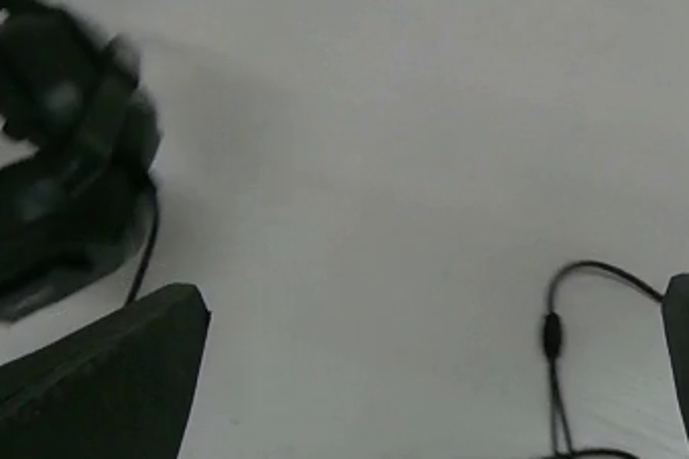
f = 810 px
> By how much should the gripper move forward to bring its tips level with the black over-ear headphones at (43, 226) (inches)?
About 4.6 inches
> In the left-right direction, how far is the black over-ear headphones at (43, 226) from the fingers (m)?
Left by 0.163 metres
